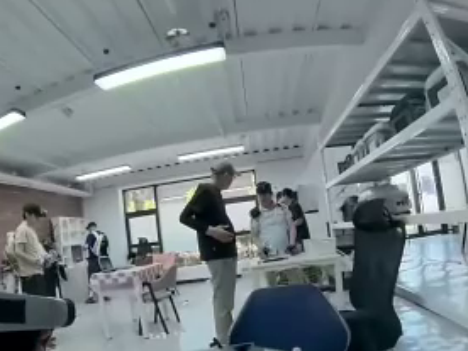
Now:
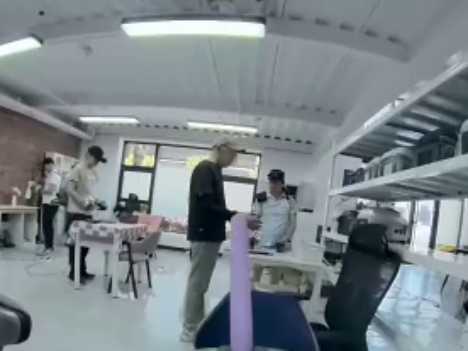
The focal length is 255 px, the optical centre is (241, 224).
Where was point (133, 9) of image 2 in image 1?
[101, 64]
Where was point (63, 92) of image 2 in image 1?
[54, 157]
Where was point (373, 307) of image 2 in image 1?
[393, 278]
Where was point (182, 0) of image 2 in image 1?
[143, 45]
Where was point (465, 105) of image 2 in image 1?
[425, 66]
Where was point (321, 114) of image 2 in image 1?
[300, 116]
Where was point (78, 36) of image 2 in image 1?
[57, 101]
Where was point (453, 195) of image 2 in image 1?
[443, 153]
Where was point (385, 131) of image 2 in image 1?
[361, 113]
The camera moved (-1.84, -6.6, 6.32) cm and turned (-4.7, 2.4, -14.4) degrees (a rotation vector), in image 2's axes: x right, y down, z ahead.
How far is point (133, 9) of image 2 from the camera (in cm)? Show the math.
In image 1: (101, 64)
Lens distortion: too large to triangulate
Estimated depth ≈ 191.8 cm
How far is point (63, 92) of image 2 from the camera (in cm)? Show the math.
In image 1: (54, 157)
Lens distortion: too large to triangulate
Estimated depth ≈ 376.0 cm
